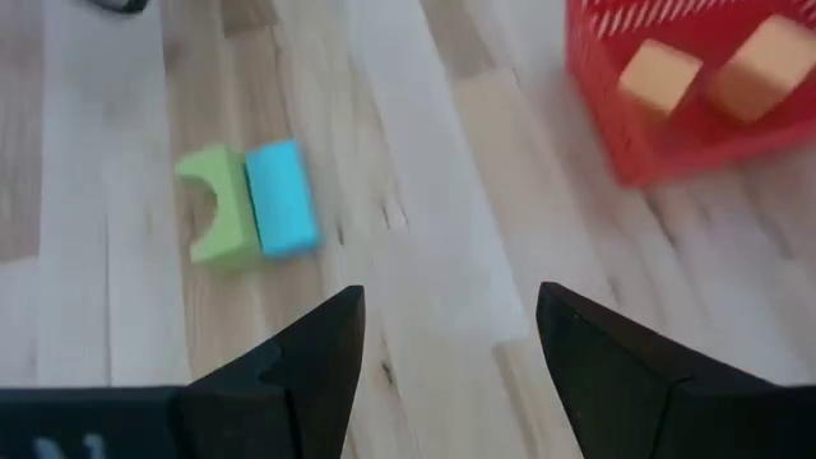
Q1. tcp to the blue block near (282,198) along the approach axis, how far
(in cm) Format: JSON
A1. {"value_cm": 11.7}

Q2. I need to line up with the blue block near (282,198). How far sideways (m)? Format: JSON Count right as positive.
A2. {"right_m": -0.080}

